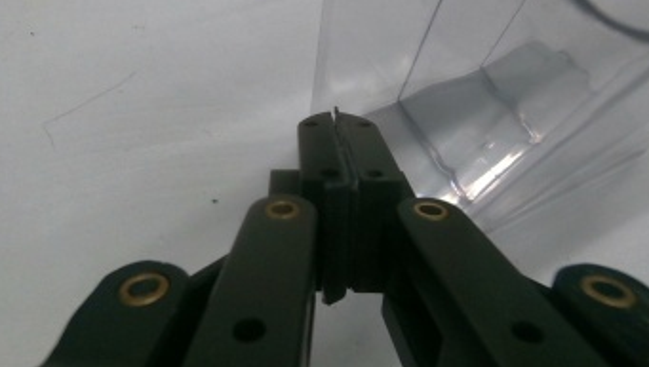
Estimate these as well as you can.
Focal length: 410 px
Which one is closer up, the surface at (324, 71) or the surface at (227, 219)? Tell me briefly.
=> I'd say the surface at (227, 219).
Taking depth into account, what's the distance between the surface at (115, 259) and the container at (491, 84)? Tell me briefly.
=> ~6.4 inches
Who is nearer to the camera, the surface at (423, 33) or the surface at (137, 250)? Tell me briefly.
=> Pretty sure it's the surface at (137, 250).
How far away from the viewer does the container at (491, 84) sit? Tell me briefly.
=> The depth is 7.1 inches.
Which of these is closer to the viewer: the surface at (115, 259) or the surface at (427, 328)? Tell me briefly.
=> The closer one is the surface at (427, 328).
